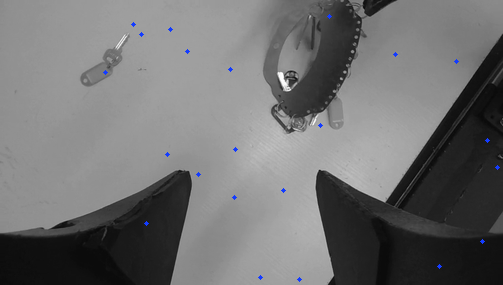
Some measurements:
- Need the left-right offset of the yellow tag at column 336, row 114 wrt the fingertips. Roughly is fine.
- 12 centimeters to the right
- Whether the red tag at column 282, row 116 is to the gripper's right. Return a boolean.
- true
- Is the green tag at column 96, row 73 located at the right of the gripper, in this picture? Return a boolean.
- false
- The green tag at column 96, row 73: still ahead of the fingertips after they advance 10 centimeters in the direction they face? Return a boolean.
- true
